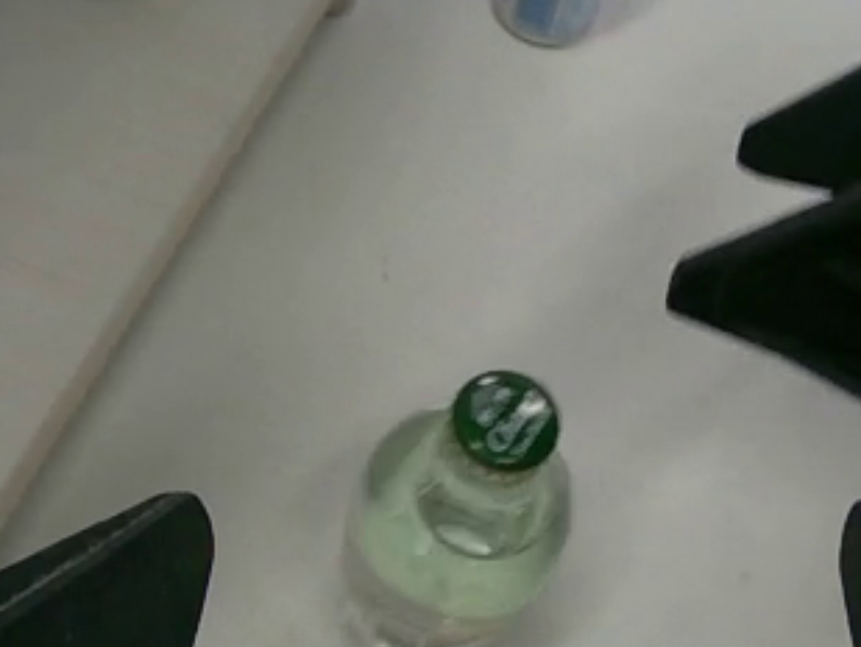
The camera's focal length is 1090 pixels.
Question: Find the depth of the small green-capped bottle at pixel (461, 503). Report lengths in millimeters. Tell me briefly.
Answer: The range from the camera to the small green-capped bottle at pixel (461, 503) is 279 mm.

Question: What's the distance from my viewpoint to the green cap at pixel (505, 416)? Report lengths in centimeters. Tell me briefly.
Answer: From the lens, the green cap at pixel (505, 416) is about 26 cm away.

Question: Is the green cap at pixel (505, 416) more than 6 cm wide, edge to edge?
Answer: No

